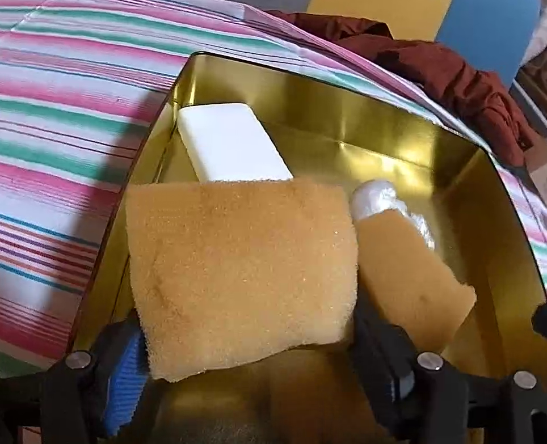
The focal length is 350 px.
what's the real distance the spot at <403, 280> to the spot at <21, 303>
8 inches.
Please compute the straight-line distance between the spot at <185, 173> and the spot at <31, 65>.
8 inches.
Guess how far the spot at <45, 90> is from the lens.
9 inches.
